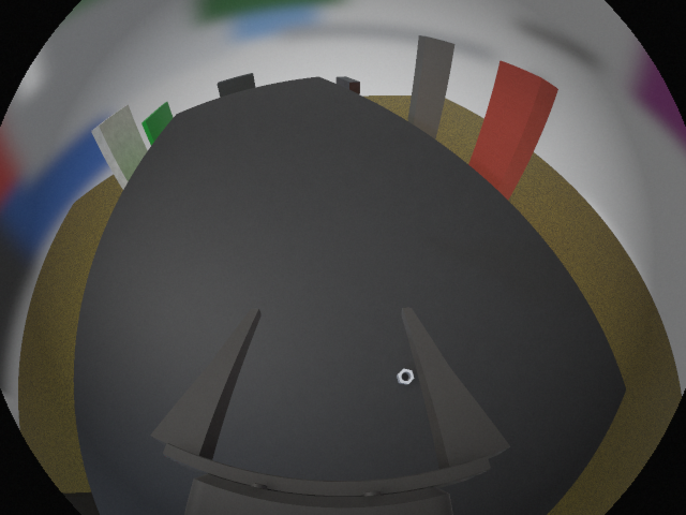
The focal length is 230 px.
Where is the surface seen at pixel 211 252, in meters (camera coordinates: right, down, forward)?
(-0.209, -0.008, 0.322)

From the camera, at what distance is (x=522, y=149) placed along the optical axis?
1114 mm

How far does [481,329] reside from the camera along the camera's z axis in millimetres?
249

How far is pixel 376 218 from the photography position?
0.362 metres

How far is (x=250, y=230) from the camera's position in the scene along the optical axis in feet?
1.145

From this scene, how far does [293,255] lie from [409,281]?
165mm

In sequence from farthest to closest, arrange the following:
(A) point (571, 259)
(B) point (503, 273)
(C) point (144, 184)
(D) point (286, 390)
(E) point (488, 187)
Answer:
(A) point (571, 259)
(C) point (144, 184)
(E) point (488, 187)
(B) point (503, 273)
(D) point (286, 390)

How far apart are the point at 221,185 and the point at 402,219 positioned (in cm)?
38.0

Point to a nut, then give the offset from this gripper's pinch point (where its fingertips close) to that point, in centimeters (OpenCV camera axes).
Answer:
[409, 377], offset (8.1, 9.6, 8.0)

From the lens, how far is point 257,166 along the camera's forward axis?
18.28 inches

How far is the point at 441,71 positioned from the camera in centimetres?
163.6

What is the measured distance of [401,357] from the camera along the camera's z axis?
0.235 meters

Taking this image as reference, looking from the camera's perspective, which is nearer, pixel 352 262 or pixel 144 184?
pixel 352 262

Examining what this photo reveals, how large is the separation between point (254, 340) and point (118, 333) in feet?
0.864

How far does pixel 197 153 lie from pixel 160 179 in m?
0.138

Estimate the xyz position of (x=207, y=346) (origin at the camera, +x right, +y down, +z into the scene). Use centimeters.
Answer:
(-17.0, 11.1, 23.7)

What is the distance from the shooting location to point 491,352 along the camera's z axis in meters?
0.230
